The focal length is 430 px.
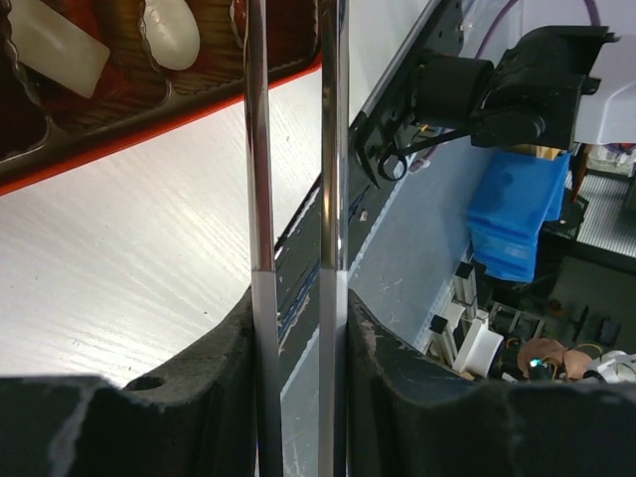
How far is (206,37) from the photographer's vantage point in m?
0.18

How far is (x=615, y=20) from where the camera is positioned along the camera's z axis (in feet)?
1.92

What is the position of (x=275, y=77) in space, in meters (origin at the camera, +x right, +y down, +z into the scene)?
(-0.018, -0.068, 0.182)

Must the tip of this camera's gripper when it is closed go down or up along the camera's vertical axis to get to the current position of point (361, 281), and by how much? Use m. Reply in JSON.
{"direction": "down", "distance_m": 0.027}

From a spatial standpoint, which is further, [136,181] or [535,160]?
[535,160]

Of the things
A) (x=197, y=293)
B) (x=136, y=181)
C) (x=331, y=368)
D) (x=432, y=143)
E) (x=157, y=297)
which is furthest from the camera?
(x=432, y=143)

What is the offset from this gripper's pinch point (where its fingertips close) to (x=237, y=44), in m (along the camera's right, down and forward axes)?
(-0.028, -0.099, 0.028)

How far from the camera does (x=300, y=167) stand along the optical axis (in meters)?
0.31

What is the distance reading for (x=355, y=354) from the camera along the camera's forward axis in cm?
9.2

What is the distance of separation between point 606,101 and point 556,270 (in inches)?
170.22

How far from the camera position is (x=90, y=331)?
21.3cm

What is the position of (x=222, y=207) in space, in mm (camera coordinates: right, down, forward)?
(-59, -19, 261)

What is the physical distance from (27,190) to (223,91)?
8.8 centimetres

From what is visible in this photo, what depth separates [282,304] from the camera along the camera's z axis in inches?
13.79

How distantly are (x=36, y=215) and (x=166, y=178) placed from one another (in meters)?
0.06

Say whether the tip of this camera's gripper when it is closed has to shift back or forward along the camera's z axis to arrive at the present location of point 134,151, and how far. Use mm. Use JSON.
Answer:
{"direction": "forward", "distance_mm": 52}

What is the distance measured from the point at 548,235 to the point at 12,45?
4.58m

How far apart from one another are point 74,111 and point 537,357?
0.88m

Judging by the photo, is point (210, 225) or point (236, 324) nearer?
point (236, 324)

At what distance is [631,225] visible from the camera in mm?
3739

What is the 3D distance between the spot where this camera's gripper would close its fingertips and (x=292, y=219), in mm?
180

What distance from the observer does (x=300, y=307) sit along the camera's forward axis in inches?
14.55

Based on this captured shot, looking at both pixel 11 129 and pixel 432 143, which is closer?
pixel 11 129

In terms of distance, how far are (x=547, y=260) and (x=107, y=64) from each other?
15.031 ft

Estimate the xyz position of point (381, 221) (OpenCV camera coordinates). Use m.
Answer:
(0.065, -0.018, 0.450)

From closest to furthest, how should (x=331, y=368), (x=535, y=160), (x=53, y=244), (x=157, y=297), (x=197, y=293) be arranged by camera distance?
(x=331, y=368) < (x=53, y=244) < (x=157, y=297) < (x=197, y=293) < (x=535, y=160)

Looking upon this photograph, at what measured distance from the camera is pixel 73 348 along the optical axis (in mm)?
207
